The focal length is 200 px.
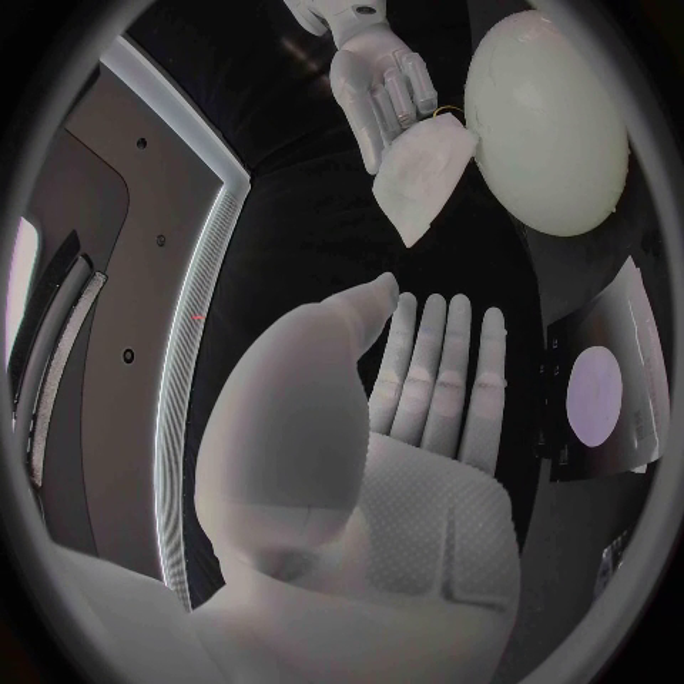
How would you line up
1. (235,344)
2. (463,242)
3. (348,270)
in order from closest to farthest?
(463,242) → (348,270) → (235,344)

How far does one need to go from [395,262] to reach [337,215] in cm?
37.6

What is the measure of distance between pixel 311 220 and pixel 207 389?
1.076 m

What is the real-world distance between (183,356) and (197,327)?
204 mm

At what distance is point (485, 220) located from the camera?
1.922ft

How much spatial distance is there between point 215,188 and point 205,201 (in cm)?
11.8

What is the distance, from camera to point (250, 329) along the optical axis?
99.3cm

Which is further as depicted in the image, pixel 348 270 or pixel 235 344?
pixel 235 344

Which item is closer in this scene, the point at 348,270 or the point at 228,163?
the point at 348,270

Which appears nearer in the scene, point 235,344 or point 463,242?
point 463,242

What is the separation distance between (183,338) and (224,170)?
1.069 m

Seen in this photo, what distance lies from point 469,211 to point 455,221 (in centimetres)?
7.9

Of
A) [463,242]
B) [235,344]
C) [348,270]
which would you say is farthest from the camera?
[235,344]

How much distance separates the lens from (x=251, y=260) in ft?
3.634

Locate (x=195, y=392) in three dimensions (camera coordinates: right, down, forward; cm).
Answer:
(-107.4, 28.6, 114.3)

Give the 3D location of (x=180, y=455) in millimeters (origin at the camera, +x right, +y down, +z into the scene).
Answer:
(-1225, 671, 1044)

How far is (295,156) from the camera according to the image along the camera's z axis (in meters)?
1.095

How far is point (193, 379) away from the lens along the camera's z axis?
1173 millimetres

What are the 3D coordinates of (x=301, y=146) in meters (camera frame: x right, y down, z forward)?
(-0.297, -1.099, 1.059)

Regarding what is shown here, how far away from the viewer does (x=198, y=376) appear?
1157 mm

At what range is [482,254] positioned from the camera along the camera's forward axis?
574 millimetres

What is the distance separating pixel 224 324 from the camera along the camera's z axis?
3.662 feet

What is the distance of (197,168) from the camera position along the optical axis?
0.918m
